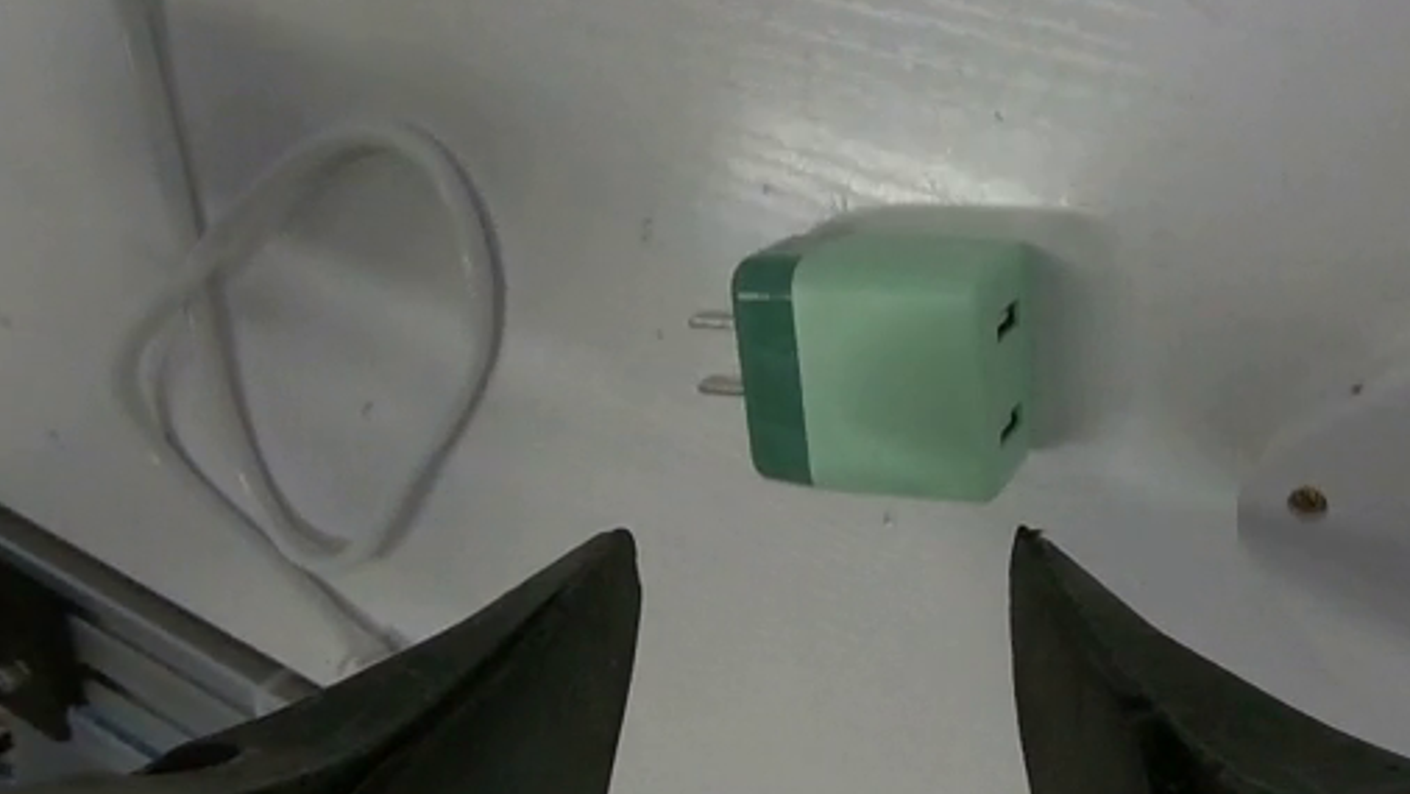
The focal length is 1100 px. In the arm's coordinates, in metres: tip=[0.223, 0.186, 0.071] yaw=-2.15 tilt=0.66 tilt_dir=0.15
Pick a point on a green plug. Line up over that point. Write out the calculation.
Green plug: pixel (881, 338)
Spot straight below the gripper: (931, 458)
Offset right in the image ≈ -0.009 m
Offset up in the image ≈ 0.021 m
Image right, in the arm's axes = (cos(yaw), sin(yaw)) = (cos(-2.15), sin(-2.15)) = (-0.547, -0.837)
Image up, in the arm's axes = (-sin(yaw), cos(yaw)) = (0.837, -0.547)
Move = offset right × image right + offset up × image up = -0.009 × (-0.547, -0.837) + 0.021 × (0.837, -0.547) = (0.022, -0.004) m
New position = tip + move = (0.223, 0.186) + (0.022, -0.004) = (0.245, 0.182) m
Distance to move = √(0.022² + (-0.004)²) = 0.022 m
Lined up already (within 0.02 m)? 0.022 ≥ 0.02, so no
